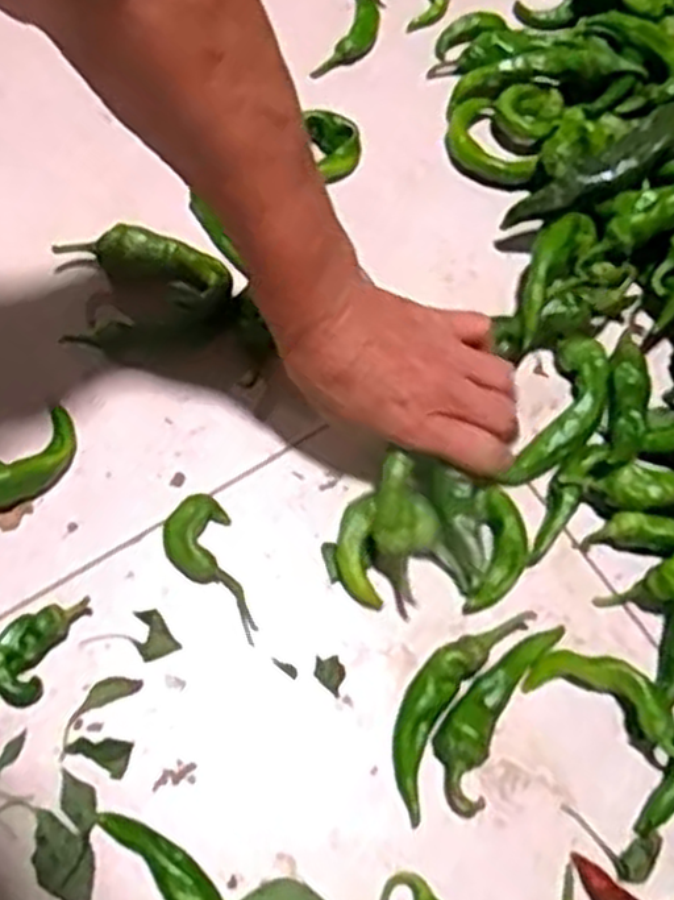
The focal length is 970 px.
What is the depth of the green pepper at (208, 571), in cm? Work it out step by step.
Endpoints: (214, 497), (248, 635)
Real size: about 7.8 cm
Apparent size = sqrt((248 - 214)^2 + (635 - 497)^2) = 142 px
Distance = focal length * real size / apparent size = 970 * 7.8 / 142 = 53.3 cm
